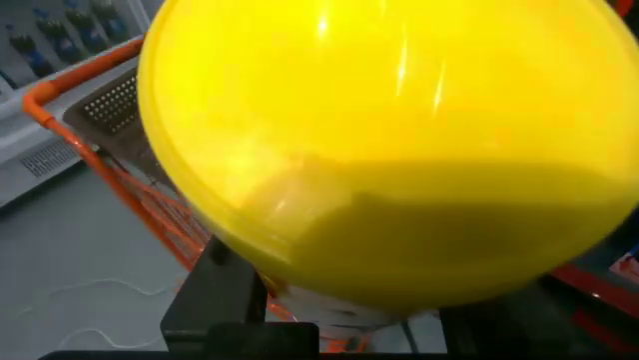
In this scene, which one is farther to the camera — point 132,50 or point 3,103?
point 3,103

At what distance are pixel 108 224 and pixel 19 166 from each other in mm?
403

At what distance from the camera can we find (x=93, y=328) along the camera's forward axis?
1096 mm

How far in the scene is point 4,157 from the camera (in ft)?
3.92

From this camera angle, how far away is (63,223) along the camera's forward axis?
1.35 metres

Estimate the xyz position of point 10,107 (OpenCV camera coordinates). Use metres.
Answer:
(-1.103, -0.295, 1.142)

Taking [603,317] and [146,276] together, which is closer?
[603,317]

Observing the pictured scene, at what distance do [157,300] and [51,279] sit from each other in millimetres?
433

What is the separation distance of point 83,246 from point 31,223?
28.6cm

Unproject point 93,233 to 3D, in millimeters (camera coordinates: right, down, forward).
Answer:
(-927, 180, 1321)

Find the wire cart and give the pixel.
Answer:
[42, 95]

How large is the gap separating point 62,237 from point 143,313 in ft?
1.74

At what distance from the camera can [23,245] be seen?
1287mm

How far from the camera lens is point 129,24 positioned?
4.492 ft

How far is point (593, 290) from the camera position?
2.105ft

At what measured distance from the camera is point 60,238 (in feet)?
4.29

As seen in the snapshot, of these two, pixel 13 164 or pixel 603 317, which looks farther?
pixel 13 164

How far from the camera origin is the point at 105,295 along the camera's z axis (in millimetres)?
1166
